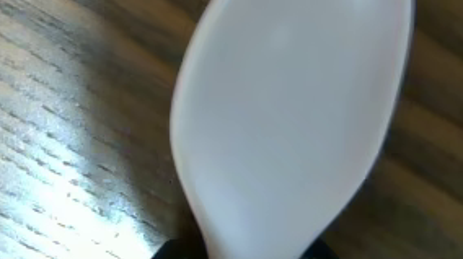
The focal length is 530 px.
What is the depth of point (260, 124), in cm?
8.2
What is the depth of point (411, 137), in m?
0.088
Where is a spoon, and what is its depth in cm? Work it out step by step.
Position in the image: (297, 49)
Edges: (174, 101), (365, 175)
Span in pixels = √((365 - 174)² + (175 - 101)²) = 205 px
Physical span ≈ 3.3 cm
Distance = focal length × physical span / span in pixels = 530 × 3.3 / 205 = 8.5 cm
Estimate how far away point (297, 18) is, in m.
0.078
